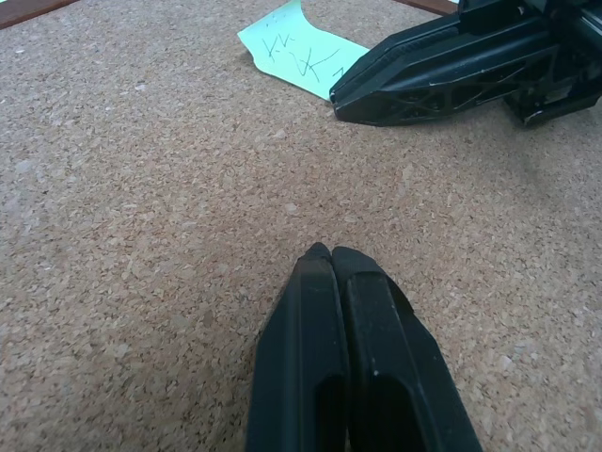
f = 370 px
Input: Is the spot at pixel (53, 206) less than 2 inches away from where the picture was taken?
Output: no
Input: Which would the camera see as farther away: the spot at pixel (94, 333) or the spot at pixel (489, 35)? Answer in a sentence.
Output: It would be the spot at pixel (489, 35).
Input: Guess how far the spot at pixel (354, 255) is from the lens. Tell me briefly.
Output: 3.8 inches or so.
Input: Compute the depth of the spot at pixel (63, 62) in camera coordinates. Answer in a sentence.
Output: It's 6.0 inches away.
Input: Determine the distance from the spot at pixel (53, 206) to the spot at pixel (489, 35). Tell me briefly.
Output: 6.0 inches
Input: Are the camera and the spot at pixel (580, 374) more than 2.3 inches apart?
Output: yes
